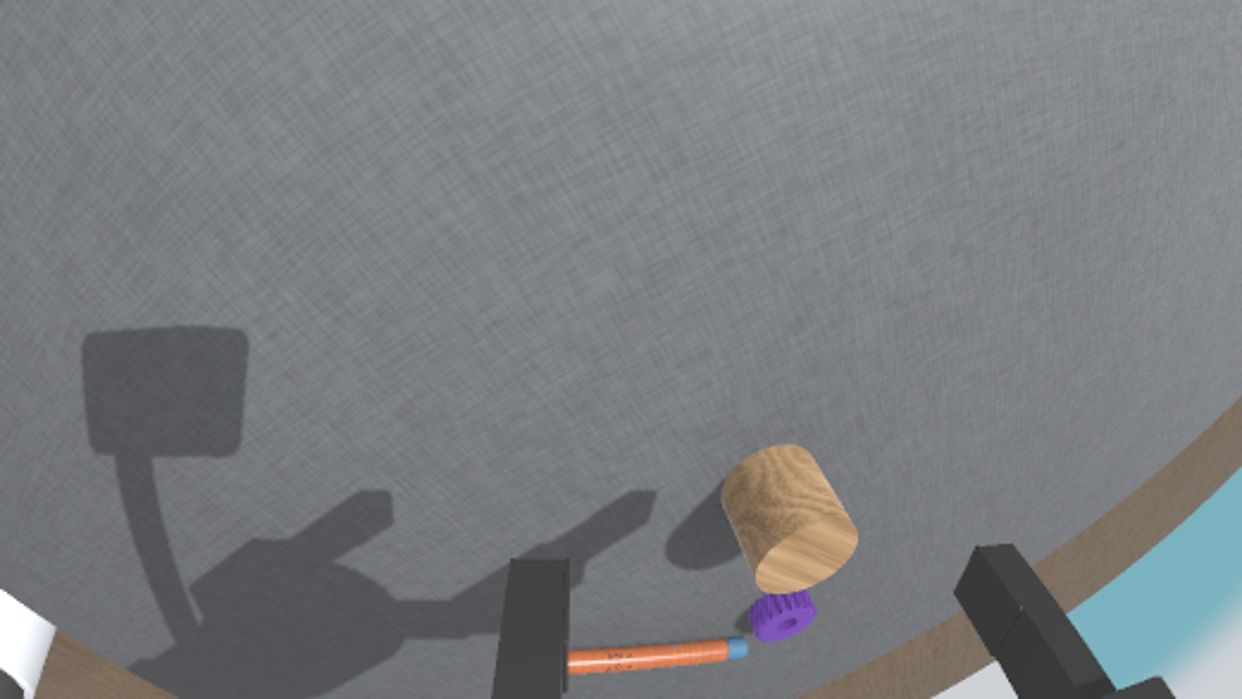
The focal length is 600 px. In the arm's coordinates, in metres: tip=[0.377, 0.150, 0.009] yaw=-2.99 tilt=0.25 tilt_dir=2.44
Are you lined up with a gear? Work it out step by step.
Gear: at (780, 609)
Where the gripper would land: (667, 338)
Error right in the picture ≈ 0.085 m
Error up in the picture ≈ -0.174 m
Picture right, in the arm's axes = (cos(yaw), sin(yaw)) = (cos(-2.99), sin(-2.99)) = (-0.989, -0.151)
Picture up, in the arm's axes = (-sin(yaw), cos(yaw)) = (0.151, -0.989)
Move = error right × picture right + error up × picture up = 0.085 × (-0.989, -0.151) + (-0.174) × (0.151, -0.989) = (-0.110, 0.159) m
New position = tip + move = (0.377, 0.150) + (-0.110, 0.159) = (0.267, 0.309) m
Length of the move = √((-0.110)² + 0.159²) = 0.193 m
Lined up (within 0.02 m)? 0.193 ≥ 0.02, so no
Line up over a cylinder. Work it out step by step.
Cylinder: at (787, 518)
Where the gripper would land: (667, 338)
Error right in the picture ≈ 0.045 m
Error up in the picture ≈ -0.061 m
Picture right, in the arm's axes = (cos(yaw), sin(yaw)) = (cos(-2.99), sin(-2.99)) = (-0.989, -0.151)
Picture up, in the arm's axes = (-sin(yaw), cos(yaw)) = (0.151, -0.989)
Move = error right × picture right + error up × picture up = 0.045 × (-0.989, -0.151) + (-0.061) × (0.151, -0.989) = (-0.054, 0.054) m
New position = tip + move = (0.377, 0.150) + (-0.054, 0.054) = (0.323, 0.204) m
Length of the move = √((-0.054)² + 0.054²) = 0.076 m
Lined up to begin with (within 0.02 m)? 0.076 ≥ 0.02, so no
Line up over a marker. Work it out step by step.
Marker: at (656, 654)
Where the gripper would land: (667, 338)
Error right in the picture ≈ 0.016 m
Error up in the picture ≈ -0.207 m
Picture right, in the arm's axes = (cos(yaw), sin(yaw)) = (cos(-2.99), sin(-2.99)) = (-0.989, -0.151)
Picture up, in the arm's axes = (-sin(yaw), cos(yaw)) = (0.151, -0.989)
Move = error right × picture right + error up × picture up = 0.016 × (-0.989, -0.151) + (-0.207) × (0.151, -0.989) = (-0.047, 0.202) m
New position = tip + move = (0.377, 0.150) + (-0.047, 0.202) = (0.330, 0.352) m
Length of the move = √((-0.047)² + 0.202²) = 0.207 m
Lined up to begin with (within 0.02 m)? 0.207 ≥ 0.02, so no
